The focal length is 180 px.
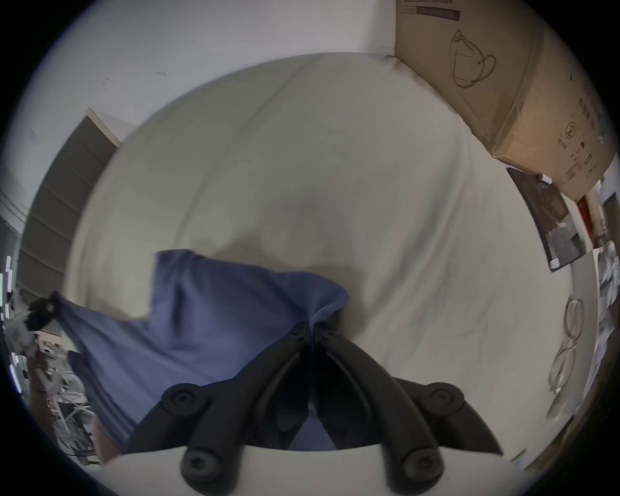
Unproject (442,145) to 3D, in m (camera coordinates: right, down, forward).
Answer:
(0.173, -0.134, 0.173)

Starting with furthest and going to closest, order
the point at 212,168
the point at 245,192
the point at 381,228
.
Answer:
1. the point at 212,168
2. the point at 245,192
3. the point at 381,228

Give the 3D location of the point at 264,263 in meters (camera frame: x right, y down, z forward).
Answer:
(-0.040, 0.014, 0.157)

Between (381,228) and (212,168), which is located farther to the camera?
(212,168)

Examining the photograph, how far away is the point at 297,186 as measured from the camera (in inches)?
7.14

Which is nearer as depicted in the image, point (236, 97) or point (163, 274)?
point (163, 274)

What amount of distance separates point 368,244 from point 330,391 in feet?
0.363

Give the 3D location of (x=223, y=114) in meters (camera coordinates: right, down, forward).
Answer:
(-0.194, -0.302, 0.312)

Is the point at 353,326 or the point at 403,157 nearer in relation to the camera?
the point at 353,326

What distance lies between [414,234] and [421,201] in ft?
0.126

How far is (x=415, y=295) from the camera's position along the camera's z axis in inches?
4.86

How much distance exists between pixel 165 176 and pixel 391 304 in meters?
0.413

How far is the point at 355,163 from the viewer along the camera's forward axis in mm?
180

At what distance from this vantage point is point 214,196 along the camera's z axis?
0.203 meters

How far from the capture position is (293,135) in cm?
21.8

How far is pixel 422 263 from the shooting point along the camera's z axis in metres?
0.131

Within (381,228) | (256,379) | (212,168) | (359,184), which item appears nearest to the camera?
(256,379)

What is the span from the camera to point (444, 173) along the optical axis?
157mm

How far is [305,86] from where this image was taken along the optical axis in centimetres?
29.3

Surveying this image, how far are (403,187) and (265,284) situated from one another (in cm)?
15.5

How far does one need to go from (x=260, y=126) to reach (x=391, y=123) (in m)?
0.200

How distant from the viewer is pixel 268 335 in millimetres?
116

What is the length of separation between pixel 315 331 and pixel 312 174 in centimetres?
15.2
